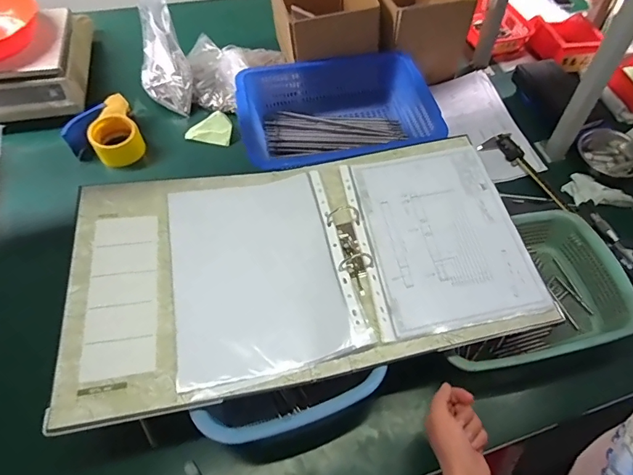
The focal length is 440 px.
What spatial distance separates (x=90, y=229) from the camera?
631 mm

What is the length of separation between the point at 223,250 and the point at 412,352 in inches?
11.42

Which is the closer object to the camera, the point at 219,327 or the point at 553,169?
the point at 219,327

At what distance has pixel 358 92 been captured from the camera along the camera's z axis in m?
0.92

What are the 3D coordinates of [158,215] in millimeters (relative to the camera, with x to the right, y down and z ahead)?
(-227, -32, 661)

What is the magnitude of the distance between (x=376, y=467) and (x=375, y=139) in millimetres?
563

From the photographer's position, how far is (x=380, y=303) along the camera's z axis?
1.878 feet

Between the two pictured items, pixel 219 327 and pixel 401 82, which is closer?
pixel 219 327

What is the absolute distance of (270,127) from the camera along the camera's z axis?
2.900 ft

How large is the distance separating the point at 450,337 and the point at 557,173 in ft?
1.56

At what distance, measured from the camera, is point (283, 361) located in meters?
0.54

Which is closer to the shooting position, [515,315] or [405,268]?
[515,315]

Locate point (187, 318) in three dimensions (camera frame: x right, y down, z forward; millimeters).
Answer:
(-160, 100, 565)

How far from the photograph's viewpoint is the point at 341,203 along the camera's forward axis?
673mm

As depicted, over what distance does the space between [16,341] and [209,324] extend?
440 millimetres

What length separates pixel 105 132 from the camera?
847 mm

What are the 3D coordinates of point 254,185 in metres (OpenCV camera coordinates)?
(-0.095, -0.080, 0.692)

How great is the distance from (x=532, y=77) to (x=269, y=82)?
1.787ft

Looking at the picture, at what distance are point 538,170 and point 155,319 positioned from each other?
712 millimetres

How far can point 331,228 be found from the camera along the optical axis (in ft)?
2.09

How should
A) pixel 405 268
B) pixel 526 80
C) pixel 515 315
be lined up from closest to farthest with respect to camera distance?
pixel 515 315, pixel 405 268, pixel 526 80

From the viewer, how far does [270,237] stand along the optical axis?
25.07 inches

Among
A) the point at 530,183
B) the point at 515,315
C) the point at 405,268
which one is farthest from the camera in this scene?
the point at 530,183
